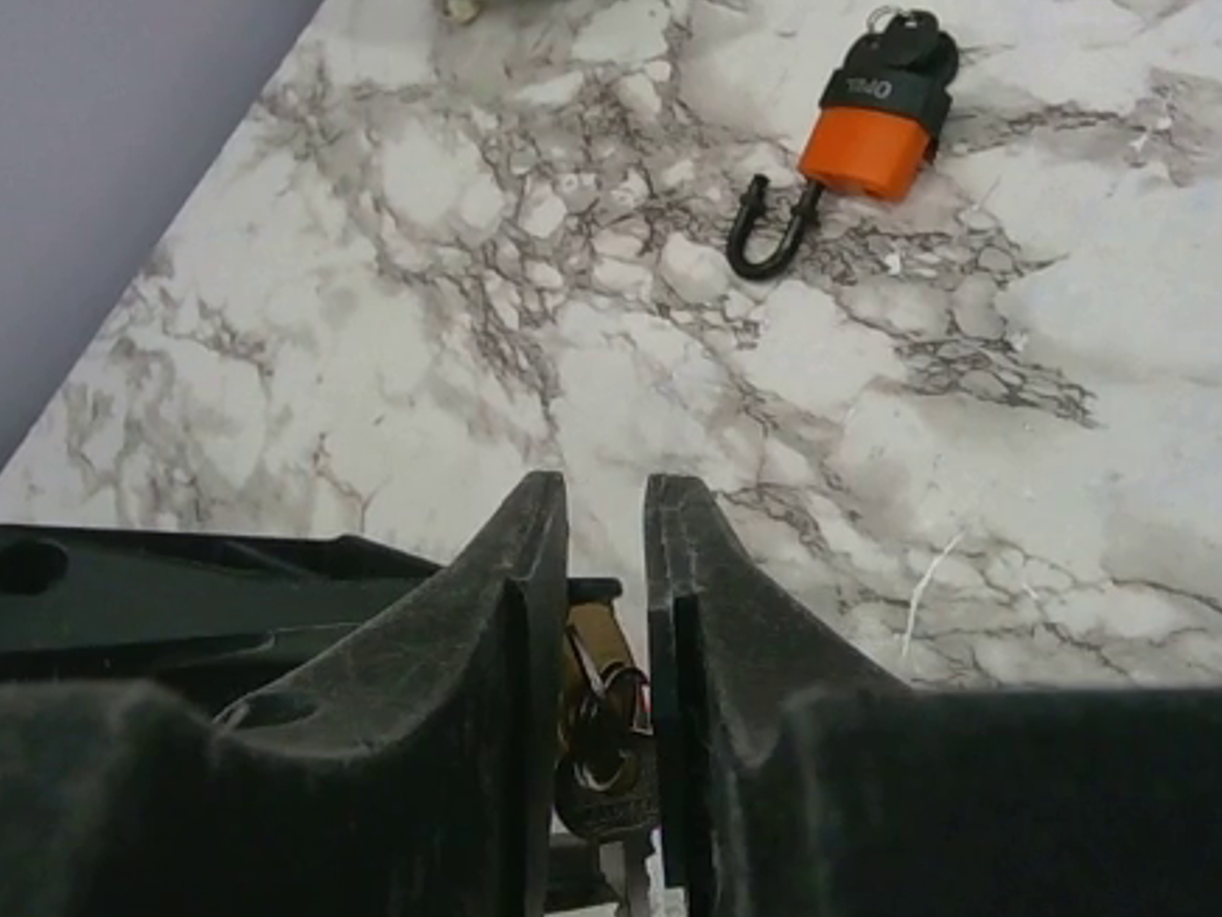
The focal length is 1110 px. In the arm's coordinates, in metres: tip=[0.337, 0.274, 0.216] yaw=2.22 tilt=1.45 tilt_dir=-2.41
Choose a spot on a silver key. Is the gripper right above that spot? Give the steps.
Silver key: pixel (626, 859)
Where the gripper would land: (1019, 754)
Gap right in the picture ≈ -0.007 m
Gap up in the picture ≈ -0.044 m
Picture right, in the arm's axes = (cos(yaw), sin(yaw)) = (cos(2.22), sin(2.22)) = (-0.605, 0.797)
Picture up, in the arm's axes = (-sin(yaw), cos(yaw)) = (-0.797, -0.605)
Move = gap right × picture right + gap up × picture up = -0.007 × (-0.605, 0.797) + (-0.044) × (-0.797, -0.605) = (0.039, 0.021) m
New position = tip + move = (0.337, 0.274) + (0.039, 0.021) = (0.376, 0.295) m
Length of the move = √(0.039² + 0.021²) = 0.044 m
Lined up (within 0.02 m)? 0.044 ≥ 0.02, so no
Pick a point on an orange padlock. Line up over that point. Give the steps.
Orange padlock: pixel (887, 102)
Where the gripper would land: (1019, 754)
Gap right in the picture ≈ 0.002 m
Gap up in the picture ≈ 0.211 m
Picture right, in the arm's axes = (cos(yaw), sin(yaw)) = (cos(2.22), sin(2.22)) = (-0.605, 0.797)
Picture up, in the arm's axes = (-sin(yaw), cos(yaw)) = (-0.797, -0.605)
Move = gap right × picture right + gap up × picture up = 0.002 × (-0.605, 0.797) + 0.211 × (-0.797, -0.605) = (-0.169, -0.126) m
New position = tip + move = (0.337, 0.274) + (-0.169, -0.126) = (0.168, 0.148) m
Length of the move = √((-0.169)² + (-0.126)²) = 0.211 m
Lined up before the move (within 0.02 m)? 0.211 ≥ 0.02, so no
